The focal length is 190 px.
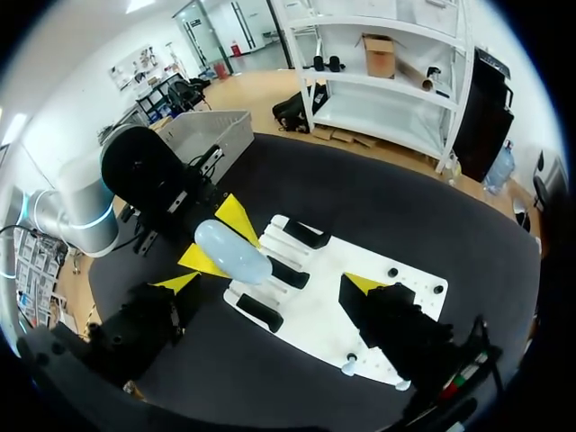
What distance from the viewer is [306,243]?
0.253 m

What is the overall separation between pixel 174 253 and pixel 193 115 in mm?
430

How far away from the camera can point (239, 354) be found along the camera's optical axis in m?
0.206

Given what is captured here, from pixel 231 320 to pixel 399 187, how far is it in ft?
1.121

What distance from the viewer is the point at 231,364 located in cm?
19.8

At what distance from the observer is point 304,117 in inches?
58.24

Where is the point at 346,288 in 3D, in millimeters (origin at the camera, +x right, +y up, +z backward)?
(39, -44, -95)

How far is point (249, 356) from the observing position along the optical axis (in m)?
0.201

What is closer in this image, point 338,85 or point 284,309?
point 284,309

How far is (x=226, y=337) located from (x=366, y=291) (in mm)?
236

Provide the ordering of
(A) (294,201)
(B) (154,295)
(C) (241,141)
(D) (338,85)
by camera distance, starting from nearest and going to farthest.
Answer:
(B) (154,295) → (A) (294,201) → (C) (241,141) → (D) (338,85)

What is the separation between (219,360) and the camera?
0.204m

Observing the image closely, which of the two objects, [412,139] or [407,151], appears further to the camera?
[407,151]

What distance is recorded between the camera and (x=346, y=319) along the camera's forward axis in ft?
0.649

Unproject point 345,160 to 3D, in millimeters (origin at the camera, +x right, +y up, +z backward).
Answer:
(130, 94, -339)

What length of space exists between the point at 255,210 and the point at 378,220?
20.5 centimetres

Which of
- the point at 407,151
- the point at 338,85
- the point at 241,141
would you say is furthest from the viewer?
the point at 338,85

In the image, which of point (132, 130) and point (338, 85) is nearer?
point (132, 130)

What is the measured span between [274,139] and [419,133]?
1297mm

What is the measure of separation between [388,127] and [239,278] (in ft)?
4.935

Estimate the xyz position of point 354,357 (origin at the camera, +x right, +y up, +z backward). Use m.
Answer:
(0.091, -0.174, -0.159)

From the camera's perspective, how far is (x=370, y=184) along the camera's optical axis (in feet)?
0.977

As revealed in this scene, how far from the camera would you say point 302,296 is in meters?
0.229
